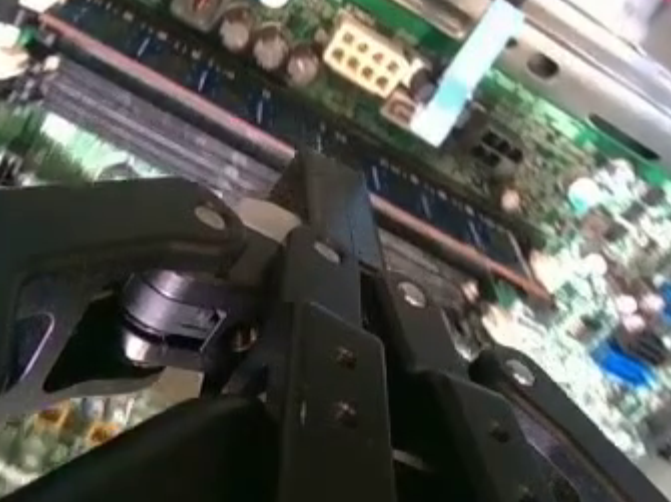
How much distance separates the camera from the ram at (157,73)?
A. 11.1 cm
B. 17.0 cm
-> B
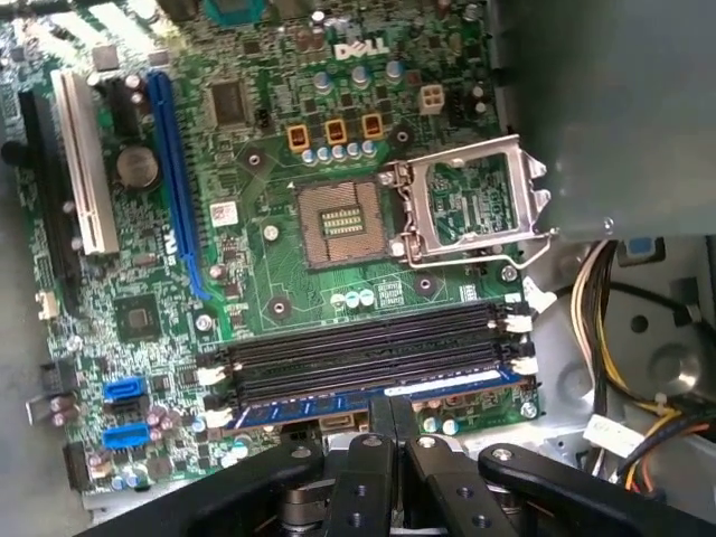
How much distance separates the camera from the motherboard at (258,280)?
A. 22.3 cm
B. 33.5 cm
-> A
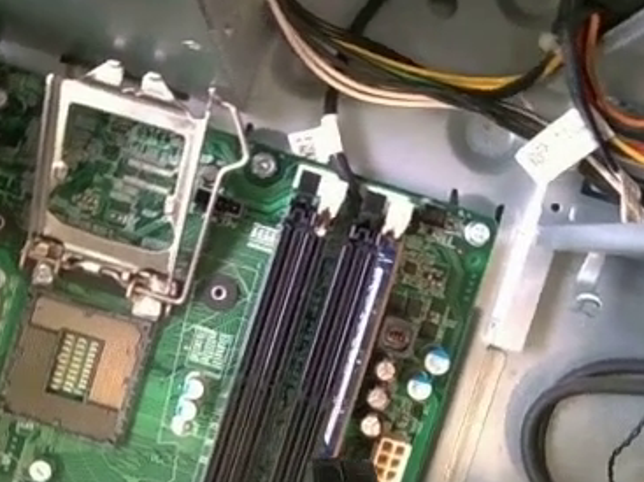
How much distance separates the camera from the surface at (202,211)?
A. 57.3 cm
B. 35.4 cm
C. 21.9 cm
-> C
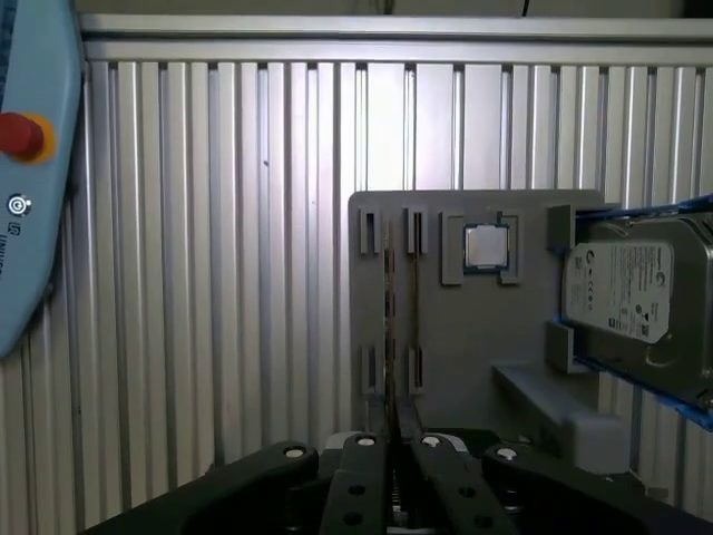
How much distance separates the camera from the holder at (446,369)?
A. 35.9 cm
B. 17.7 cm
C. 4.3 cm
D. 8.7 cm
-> A
